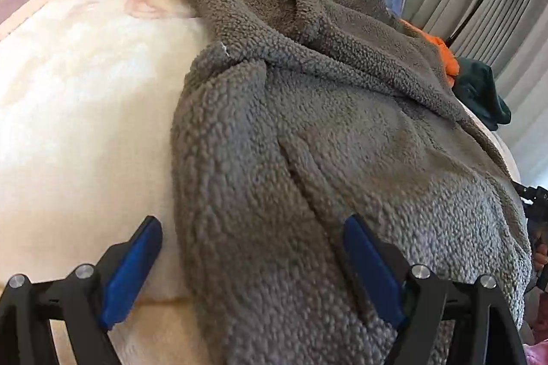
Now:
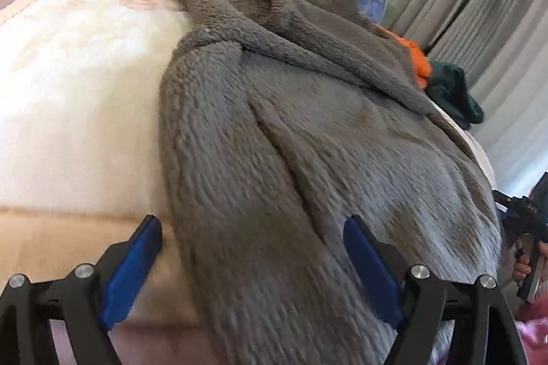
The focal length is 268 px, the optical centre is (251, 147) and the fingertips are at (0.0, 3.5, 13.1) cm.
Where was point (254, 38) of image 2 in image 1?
[281, 54]
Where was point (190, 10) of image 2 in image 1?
[203, 16]
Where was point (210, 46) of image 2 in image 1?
[230, 71]
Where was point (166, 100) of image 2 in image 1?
[180, 143]
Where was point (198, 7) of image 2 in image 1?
[212, 15]
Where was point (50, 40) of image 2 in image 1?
[47, 63]
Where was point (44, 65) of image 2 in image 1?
[38, 99]
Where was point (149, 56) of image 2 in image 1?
[158, 82]
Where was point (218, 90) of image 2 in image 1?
[243, 130]
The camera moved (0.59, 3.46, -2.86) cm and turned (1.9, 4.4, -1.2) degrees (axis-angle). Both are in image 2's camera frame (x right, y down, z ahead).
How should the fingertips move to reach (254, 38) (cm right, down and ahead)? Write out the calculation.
In image 1: (281, 54)
Lens distortion: too large to triangulate
Depth by eye: about 23.9 cm
Right of the camera: about 0.3 cm
Down from the camera: about -10.4 cm
Offset = (right, down, depth) - fingertips = (0.3, -10.4, 23.9) - (0.0, 3.5, 13.1) = (0.3, -13.9, 10.8) cm
Between the fingers? no
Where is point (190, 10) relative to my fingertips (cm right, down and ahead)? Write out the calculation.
In image 1: (203, 16)
Lens distortion: too large to triangulate
Depth by eye: about 26.8 cm
Right of the camera: about -6.8 cm
Down from the camera: about -15.6 cm
Offset = (right, down, depth) - fingertips = (-6.8, -15.6, 26.8) - (0.0, 3.5, 13.1) = (-6.8, -19.1, 13.7) cm
Between the fingers? no
